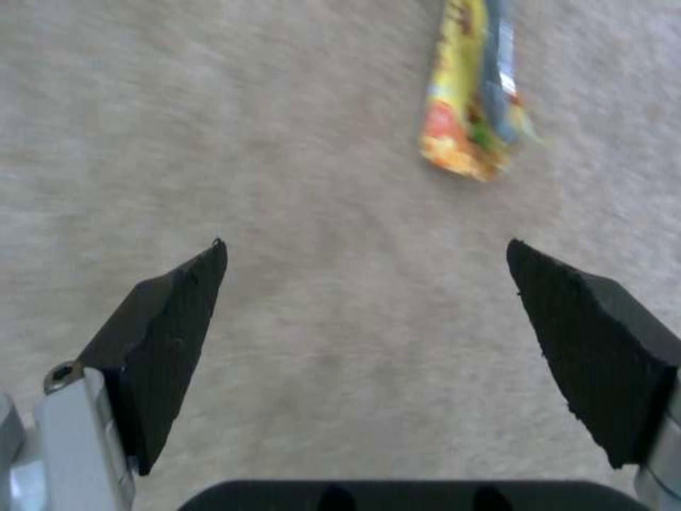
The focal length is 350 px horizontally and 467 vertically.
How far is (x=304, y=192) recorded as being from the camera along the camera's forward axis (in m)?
0.219

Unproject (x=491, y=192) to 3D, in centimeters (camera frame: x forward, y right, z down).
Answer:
(21.2, 9.3, -2.8)

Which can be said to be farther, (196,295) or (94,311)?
(94,311)

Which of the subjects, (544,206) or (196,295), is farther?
(544,206)

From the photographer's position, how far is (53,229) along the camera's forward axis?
9.38 inches

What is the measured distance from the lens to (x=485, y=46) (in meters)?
0.191

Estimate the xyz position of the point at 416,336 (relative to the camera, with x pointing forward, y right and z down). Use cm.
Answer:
(21.6, 4.7, 3.9)

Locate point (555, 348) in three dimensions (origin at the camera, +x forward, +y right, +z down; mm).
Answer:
(101, 63, 21)

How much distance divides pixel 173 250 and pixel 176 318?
0.154 metres

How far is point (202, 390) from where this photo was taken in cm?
22.8

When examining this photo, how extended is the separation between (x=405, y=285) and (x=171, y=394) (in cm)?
15.2

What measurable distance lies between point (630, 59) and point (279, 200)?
223 mm

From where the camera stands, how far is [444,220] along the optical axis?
0.212 metres

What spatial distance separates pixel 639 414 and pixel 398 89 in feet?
0.574

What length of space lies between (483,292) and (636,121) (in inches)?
4.69

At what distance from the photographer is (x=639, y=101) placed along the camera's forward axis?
206mm

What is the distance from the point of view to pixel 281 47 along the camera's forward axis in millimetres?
219

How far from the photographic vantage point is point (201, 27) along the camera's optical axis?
0.738ft

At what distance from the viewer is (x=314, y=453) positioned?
0.222 metres

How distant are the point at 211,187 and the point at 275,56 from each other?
0.076m

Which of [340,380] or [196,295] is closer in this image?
[196,295]
